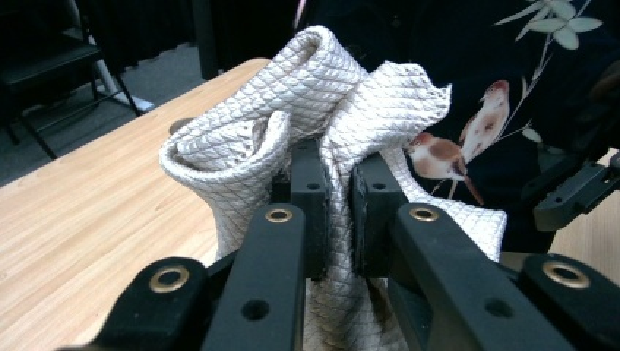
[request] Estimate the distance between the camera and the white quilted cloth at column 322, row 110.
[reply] 0.10 metres.
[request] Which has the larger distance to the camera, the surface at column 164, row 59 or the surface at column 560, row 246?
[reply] The surface at column 164, row 59.
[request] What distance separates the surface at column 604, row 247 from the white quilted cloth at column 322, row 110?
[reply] 0.33 metres.
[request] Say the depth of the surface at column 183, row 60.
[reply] 2.14 metres.
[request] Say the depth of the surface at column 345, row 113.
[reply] 0.10 metres.
